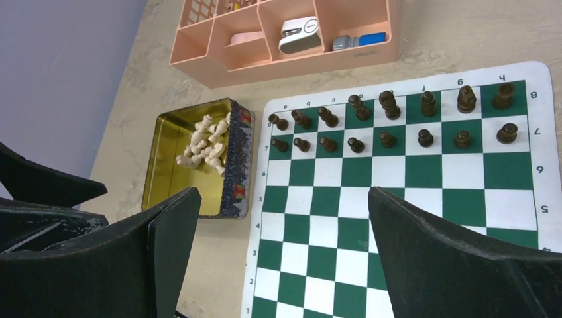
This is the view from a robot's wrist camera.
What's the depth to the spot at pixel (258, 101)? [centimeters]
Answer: 45.4 centimeters.
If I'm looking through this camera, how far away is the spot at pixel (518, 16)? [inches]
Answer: 11.8 inches.
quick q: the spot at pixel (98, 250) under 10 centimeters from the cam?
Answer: Yes.
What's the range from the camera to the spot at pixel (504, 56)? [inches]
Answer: 11.7 inches.
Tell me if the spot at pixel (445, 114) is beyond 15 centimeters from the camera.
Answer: Yes.
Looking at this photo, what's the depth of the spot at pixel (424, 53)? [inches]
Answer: 13.4 inches.
